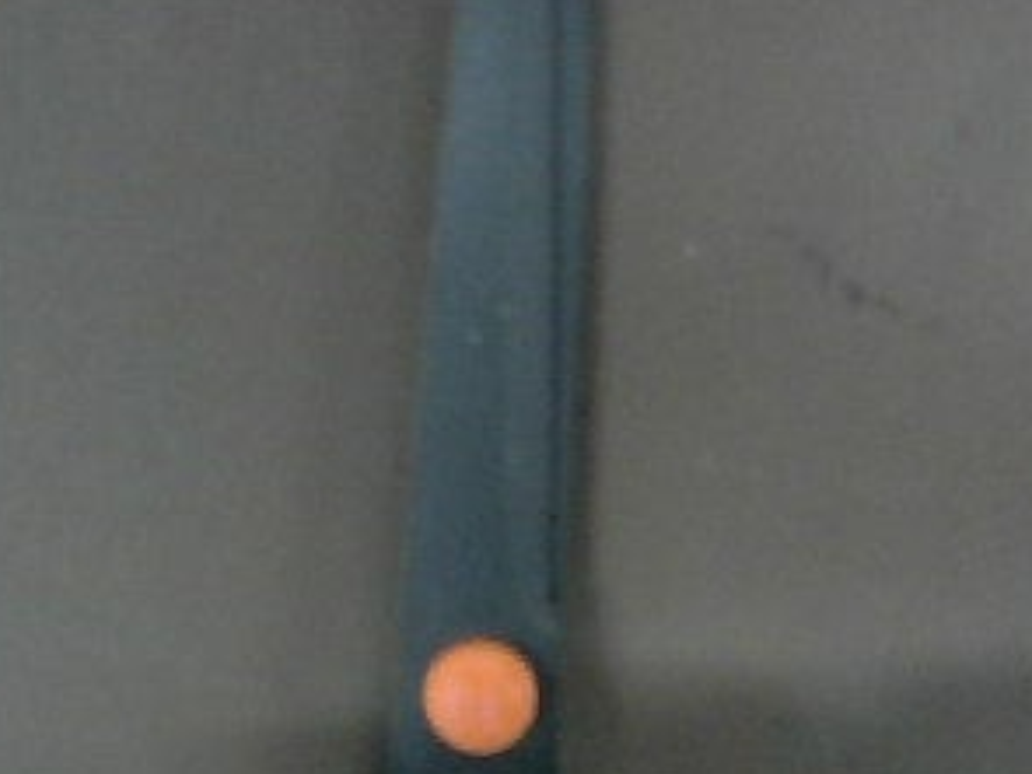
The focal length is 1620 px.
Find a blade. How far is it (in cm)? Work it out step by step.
Pixel: (488, 544)
Opposite edges: (427, 330), (574, 337)
Size in the image = √((574 - 427)² + (337 - 330)²) = 147 px
Actual size ≈ 1.3 cm
Depth = focal length · actual size / size in the image = 1620 · 1.3 / 147 = 14.3 cm
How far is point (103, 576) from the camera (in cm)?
15.5
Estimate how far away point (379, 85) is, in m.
0.145
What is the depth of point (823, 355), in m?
0.149
